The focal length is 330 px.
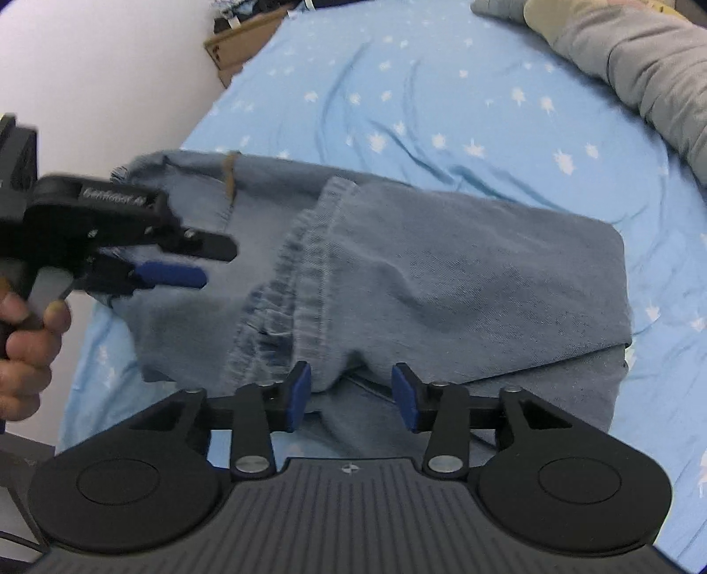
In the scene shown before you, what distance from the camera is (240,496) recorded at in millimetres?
47

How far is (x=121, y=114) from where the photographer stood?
0.77 meters

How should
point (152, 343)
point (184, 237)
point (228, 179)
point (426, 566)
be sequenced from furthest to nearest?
point (228, 179), point (152, 343), point (184, 237), point (426, 566)

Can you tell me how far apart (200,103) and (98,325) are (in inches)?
43.65

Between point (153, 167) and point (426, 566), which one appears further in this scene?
point (153, 167)

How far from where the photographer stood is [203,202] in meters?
0.36

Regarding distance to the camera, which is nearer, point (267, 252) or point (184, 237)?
point (184, 237)

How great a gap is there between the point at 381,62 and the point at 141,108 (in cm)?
86.6

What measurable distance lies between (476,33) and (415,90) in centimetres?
30.7

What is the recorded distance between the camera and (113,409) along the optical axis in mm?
317

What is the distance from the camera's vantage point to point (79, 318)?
0.72 metres

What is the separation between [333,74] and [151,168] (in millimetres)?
384

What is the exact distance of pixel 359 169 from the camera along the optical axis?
392mm

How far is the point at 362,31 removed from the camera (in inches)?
25.85

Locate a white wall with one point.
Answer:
[110,66]

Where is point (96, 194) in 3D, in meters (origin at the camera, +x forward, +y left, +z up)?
(0.145, 0.151, 0.055)

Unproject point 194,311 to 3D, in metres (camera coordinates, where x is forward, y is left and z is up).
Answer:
(0.293, 0.153, -0.024)

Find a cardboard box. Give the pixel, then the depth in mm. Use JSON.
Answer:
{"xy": [238, 44], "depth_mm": 1040}

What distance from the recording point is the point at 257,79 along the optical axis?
64.5 cm

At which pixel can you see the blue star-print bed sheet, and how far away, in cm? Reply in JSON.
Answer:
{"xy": [442, 88], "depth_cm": 43.8}
